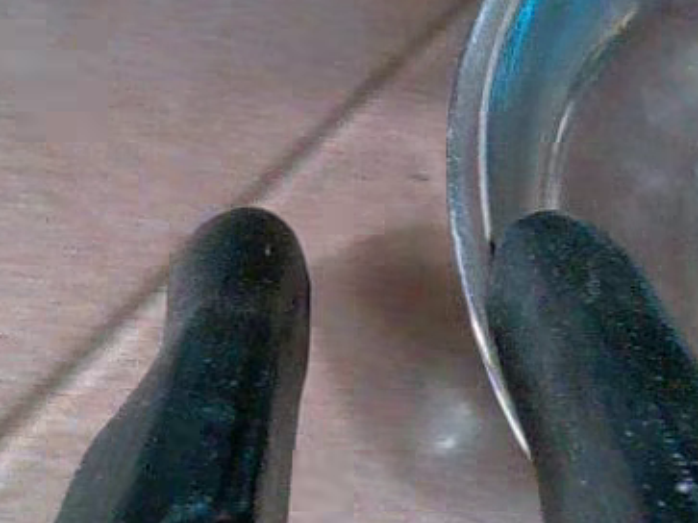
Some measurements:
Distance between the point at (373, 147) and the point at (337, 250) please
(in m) About 0.023 meters apart.
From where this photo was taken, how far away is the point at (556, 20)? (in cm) The point at (556, 20) sits about 14.3 centimeters away.
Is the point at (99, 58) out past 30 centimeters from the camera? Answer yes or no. No
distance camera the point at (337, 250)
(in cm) Roughly 13.1 centimeters.
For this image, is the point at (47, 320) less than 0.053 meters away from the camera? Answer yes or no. No
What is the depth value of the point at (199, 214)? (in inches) It's roughly 5.0 inches from the lens.
